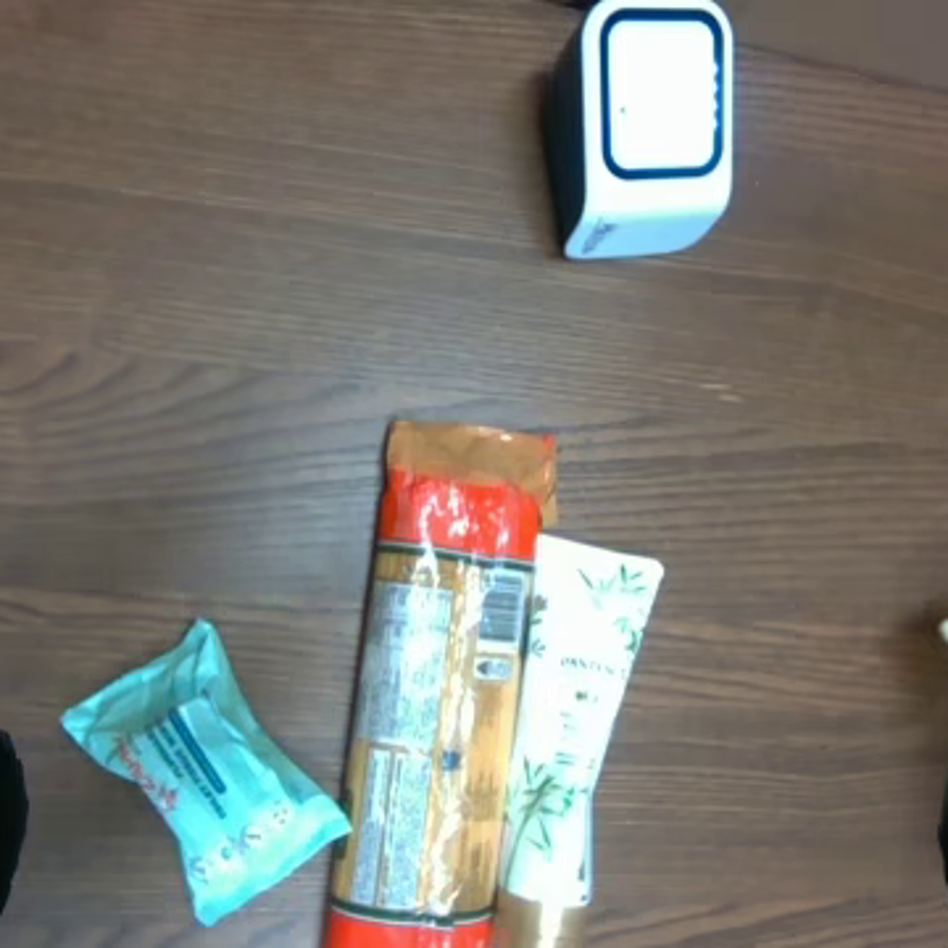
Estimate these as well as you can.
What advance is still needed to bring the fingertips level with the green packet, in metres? 0.239
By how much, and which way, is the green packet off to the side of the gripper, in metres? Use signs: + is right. -0.139
